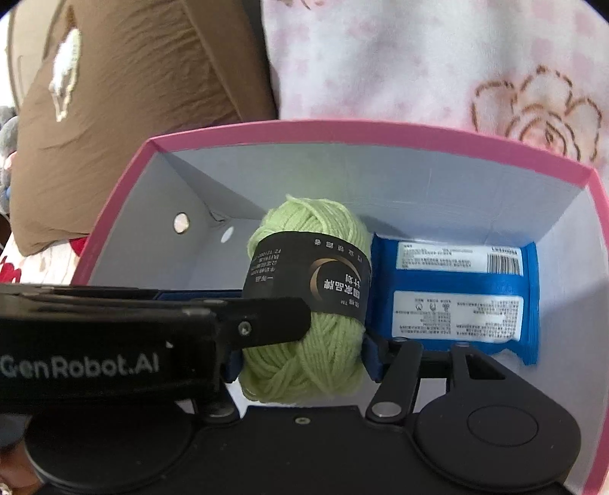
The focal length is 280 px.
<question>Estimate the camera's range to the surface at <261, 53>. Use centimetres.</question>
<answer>Approximately 16.6 centimetres.</answer>
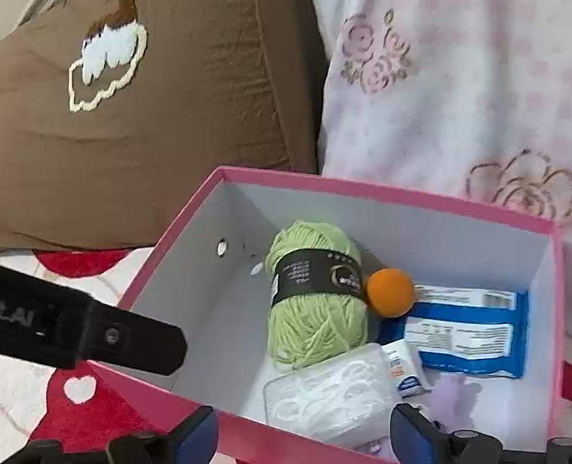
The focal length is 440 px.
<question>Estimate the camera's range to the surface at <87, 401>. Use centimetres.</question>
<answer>Approximately 32.1 centimetres.</answer>
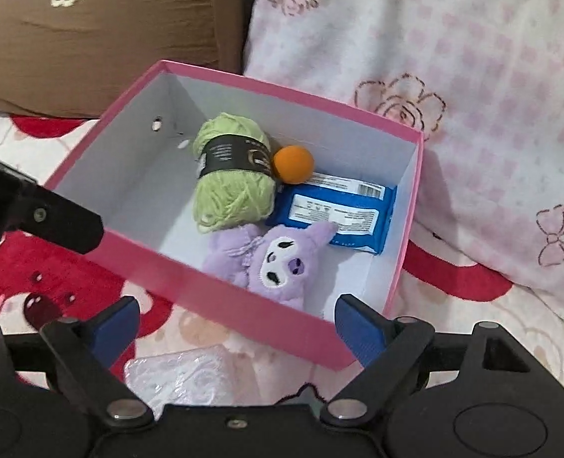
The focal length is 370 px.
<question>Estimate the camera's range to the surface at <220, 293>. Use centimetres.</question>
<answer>Approximately 22.6 centimetres.</answer>
